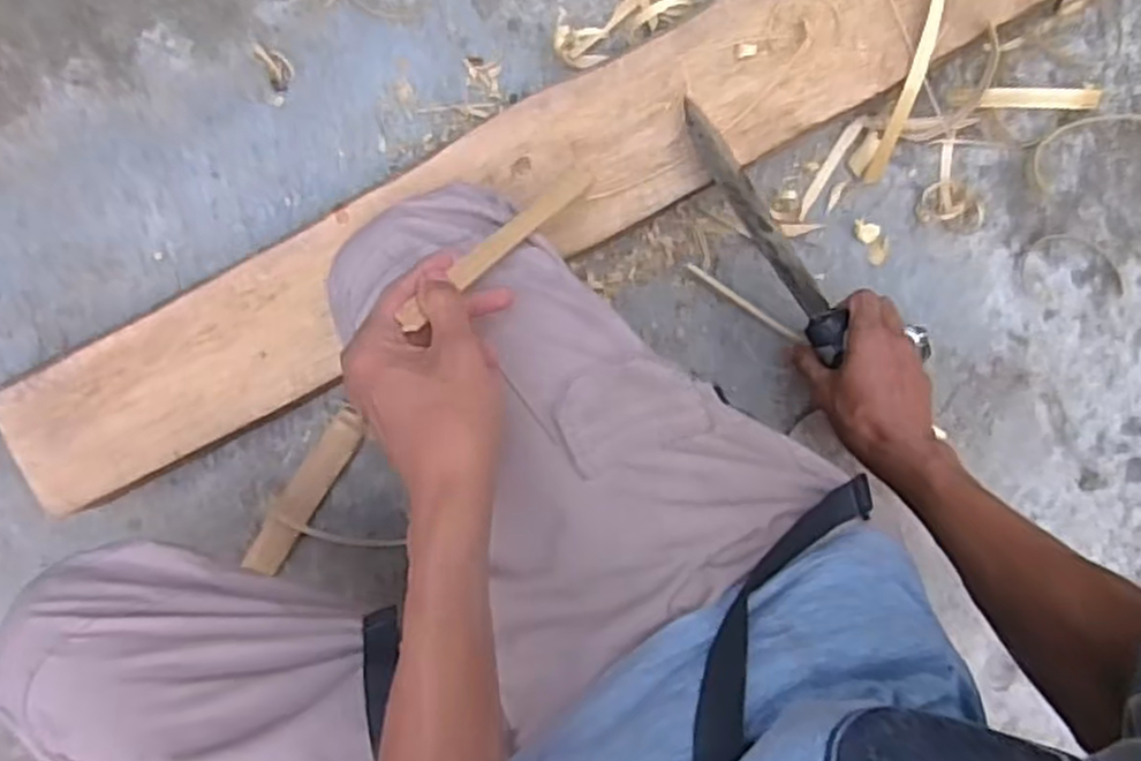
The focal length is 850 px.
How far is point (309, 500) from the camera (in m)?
0.72
